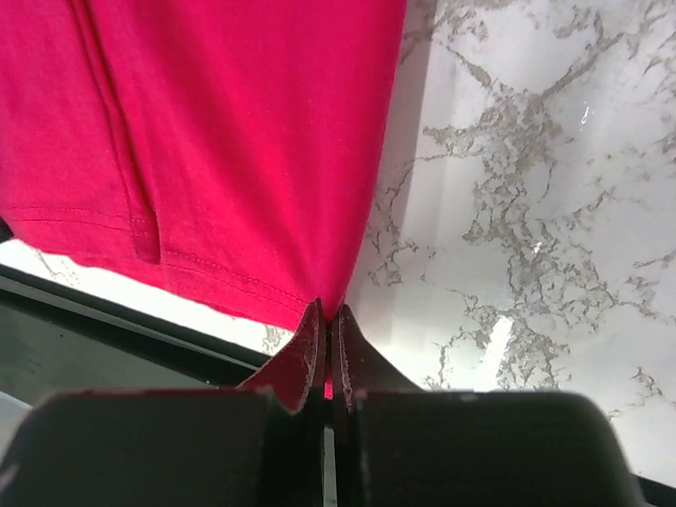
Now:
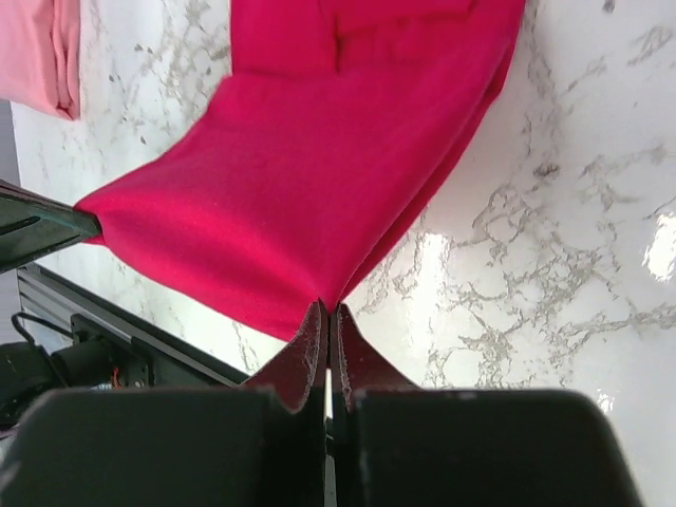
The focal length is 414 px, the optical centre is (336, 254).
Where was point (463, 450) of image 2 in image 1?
on the gripper
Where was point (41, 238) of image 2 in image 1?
out of view
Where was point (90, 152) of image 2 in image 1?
out of view
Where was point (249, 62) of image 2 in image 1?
out of view
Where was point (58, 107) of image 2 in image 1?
out of view
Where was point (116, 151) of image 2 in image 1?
out of view
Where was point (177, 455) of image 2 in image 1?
on the gripper
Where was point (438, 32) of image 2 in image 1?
out of view
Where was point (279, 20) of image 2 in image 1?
out of view
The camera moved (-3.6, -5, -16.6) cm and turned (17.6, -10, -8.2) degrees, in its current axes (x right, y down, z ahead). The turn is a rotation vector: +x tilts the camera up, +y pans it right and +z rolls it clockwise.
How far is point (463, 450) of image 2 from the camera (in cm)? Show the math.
In image 1: it moves with the camera, so can't triangulate
Estimated depth ~ 3.1 cm
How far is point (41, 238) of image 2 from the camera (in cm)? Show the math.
In image 1: out of view, so can't triangulate
Estimated depth ~ 27.2 cm
